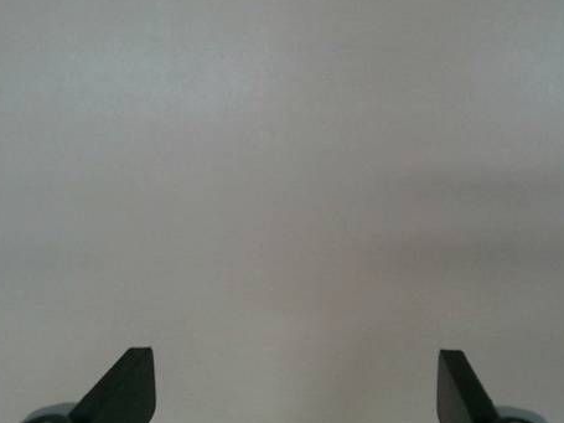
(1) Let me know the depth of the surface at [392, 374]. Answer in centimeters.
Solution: approx. 65.4 centimeters
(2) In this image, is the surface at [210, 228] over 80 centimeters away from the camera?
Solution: no
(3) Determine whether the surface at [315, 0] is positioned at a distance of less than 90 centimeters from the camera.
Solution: yes
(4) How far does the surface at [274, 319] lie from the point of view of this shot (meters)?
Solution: approx. 0.657 meters
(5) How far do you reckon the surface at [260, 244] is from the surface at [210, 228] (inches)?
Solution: approx. 2.7 inches
